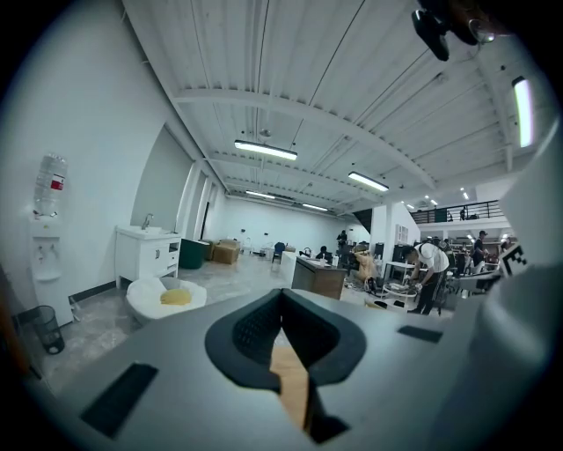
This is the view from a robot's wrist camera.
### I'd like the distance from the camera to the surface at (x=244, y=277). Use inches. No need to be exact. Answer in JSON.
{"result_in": 113}

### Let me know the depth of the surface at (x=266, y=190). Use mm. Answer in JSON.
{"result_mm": 4510}

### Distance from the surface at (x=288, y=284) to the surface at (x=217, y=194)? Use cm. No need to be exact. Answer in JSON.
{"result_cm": 363}

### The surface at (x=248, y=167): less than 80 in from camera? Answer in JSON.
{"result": false}

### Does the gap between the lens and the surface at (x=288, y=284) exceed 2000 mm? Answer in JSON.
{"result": true}

